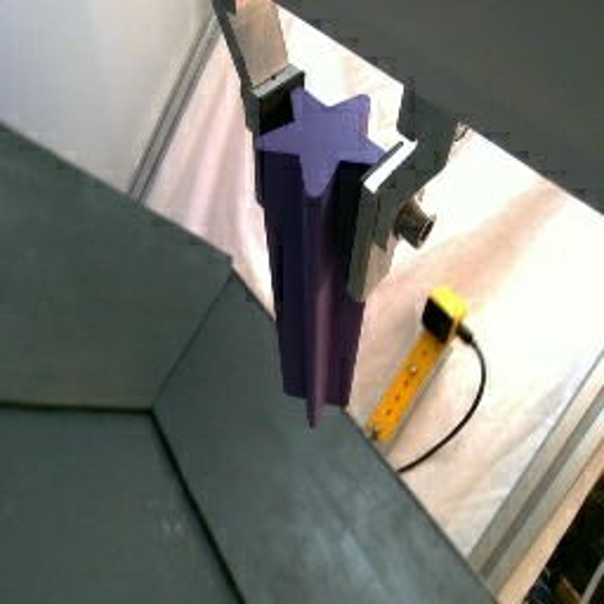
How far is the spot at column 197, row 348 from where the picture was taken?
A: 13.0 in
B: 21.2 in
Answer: B
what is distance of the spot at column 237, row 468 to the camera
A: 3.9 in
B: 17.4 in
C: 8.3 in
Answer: B
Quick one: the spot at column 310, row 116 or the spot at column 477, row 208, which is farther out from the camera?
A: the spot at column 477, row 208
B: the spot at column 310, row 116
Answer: A
